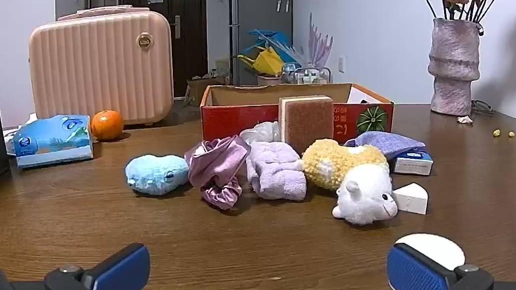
What's the lilac cloth at (x=275, y=175)'s width? Give it in centimetres.
=> 6.9
Determine whether the red cardboard box at (x=228, y=110) or the purple scrunchie at (x=215, y=161) is closer to the camera.
=> purple scrunchie
